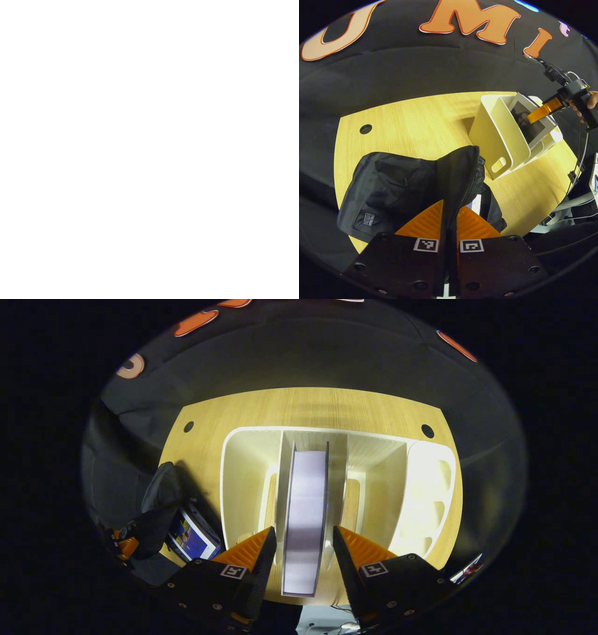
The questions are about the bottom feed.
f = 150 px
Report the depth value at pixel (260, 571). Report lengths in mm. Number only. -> 78
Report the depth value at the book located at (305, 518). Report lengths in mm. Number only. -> 112
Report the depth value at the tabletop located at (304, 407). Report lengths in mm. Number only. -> 410
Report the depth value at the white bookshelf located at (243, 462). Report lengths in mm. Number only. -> 251
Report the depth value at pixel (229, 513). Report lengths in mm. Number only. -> 219
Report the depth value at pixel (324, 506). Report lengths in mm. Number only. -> 114
